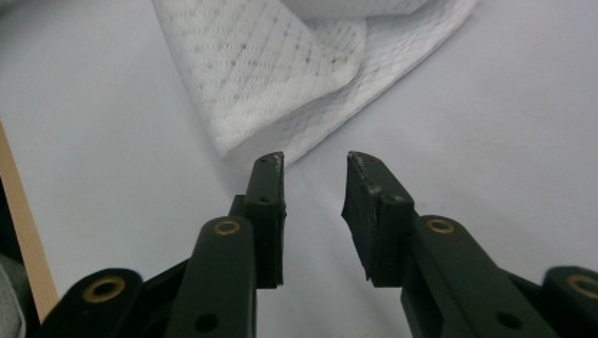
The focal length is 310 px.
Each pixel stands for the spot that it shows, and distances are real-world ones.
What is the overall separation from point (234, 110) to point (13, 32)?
0.315m

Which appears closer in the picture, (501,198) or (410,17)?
(501,198)

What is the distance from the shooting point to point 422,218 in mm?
75

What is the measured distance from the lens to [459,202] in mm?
139

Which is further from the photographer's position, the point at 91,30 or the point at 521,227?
the point at 91,30

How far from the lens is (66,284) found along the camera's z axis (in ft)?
0.572

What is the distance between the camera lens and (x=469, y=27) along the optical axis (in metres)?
0.175

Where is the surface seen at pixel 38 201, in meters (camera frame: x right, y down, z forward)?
(-0.175, 0.022, 0.206)

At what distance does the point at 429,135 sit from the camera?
155 millimetres

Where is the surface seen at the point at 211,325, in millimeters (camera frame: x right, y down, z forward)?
(-14, 25, 50)

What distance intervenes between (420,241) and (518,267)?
0.280ft

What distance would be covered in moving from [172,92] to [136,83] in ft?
0.119

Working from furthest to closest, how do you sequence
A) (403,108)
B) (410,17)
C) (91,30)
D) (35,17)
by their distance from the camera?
(35,17) > (91,30) > (410,17) > (403,108)

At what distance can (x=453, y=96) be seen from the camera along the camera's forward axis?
0.160m

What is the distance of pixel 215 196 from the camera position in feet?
0.562

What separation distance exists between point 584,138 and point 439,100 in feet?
0.204

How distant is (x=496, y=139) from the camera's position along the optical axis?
146 millimetres

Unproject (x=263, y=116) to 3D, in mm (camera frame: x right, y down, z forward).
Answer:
(-16, -24, 142)

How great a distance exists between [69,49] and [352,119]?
25.8 cm

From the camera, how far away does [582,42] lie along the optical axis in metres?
0.155

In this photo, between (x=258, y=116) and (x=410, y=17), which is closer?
(x=258, y=116)

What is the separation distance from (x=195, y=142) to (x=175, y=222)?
4.9cm

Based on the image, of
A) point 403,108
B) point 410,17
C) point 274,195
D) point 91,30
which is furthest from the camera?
point 91,30
